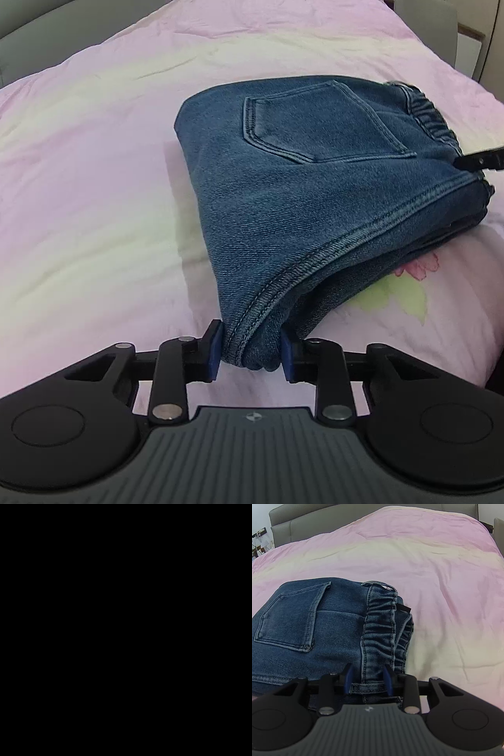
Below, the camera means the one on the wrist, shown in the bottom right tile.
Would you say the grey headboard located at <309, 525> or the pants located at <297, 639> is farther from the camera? The grey headboard is farther.
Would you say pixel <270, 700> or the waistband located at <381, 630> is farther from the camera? The waistband located at <381, 630> is farther.
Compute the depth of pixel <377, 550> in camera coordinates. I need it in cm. Roughly 46.7 centimetres from the viewpoint.
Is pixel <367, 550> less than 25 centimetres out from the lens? No.
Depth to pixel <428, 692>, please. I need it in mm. It's roughly 86 millimetres from the lens.
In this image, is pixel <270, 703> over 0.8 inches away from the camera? Yes.
